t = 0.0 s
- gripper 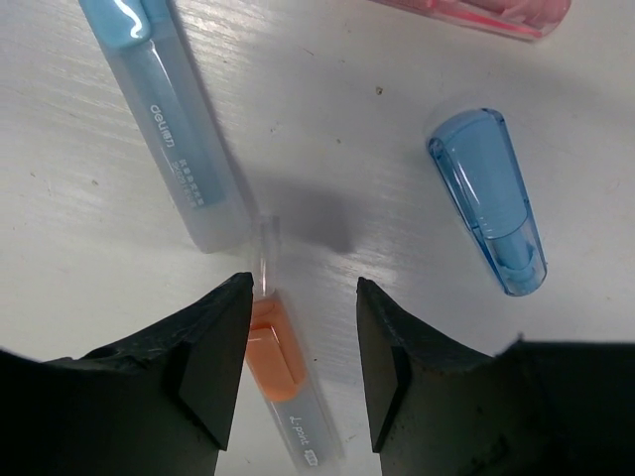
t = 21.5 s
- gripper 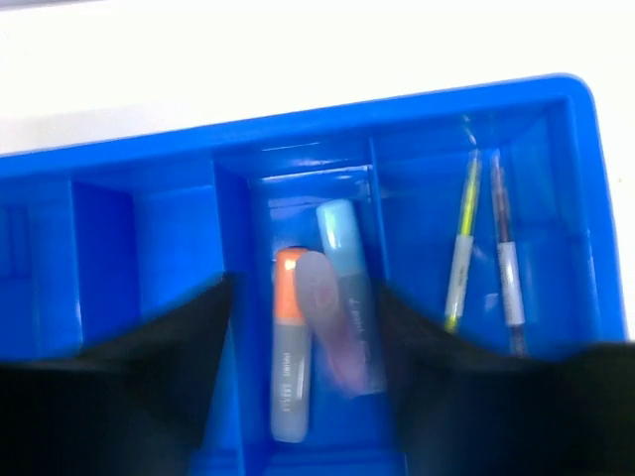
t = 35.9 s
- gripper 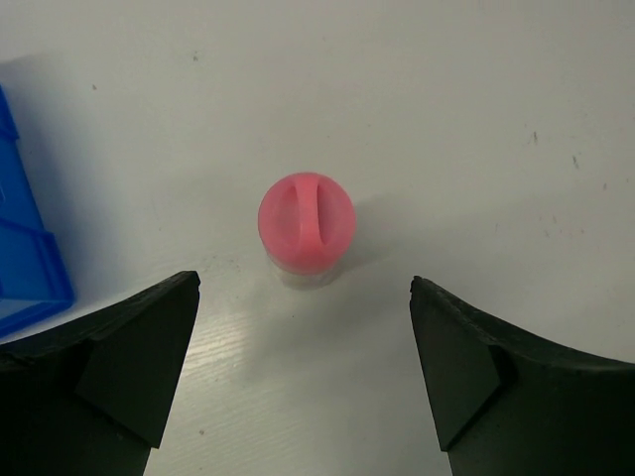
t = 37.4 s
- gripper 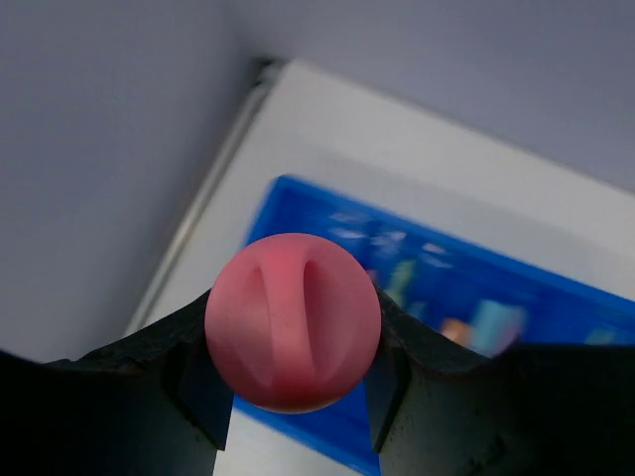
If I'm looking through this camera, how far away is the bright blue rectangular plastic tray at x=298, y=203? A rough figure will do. 0.34 meters
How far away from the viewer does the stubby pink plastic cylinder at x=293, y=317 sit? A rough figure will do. 0.08 meters
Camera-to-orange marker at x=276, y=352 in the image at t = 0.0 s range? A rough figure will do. 0.17 meters
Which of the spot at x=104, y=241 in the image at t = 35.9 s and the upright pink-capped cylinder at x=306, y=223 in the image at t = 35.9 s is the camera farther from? the spot at x=104, y=241 in the image at t = 35.9 s
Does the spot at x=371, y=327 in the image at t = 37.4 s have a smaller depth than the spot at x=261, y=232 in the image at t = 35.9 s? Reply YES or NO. YES
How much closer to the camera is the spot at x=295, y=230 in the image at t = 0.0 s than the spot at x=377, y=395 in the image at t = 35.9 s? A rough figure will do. 0.11 meters
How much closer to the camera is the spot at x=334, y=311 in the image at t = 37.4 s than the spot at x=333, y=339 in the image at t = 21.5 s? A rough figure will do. 0.13 meters
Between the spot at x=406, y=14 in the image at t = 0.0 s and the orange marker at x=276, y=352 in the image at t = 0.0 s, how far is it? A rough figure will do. 0.14 meters
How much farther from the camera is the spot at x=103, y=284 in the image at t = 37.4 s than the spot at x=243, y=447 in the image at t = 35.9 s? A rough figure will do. 0.13 meters
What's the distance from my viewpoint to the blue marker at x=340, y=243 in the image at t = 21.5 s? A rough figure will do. 0.23 meters
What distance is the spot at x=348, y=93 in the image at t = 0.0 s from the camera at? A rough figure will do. 0.14 meters
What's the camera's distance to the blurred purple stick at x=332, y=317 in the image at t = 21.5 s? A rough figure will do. 0.22 meters
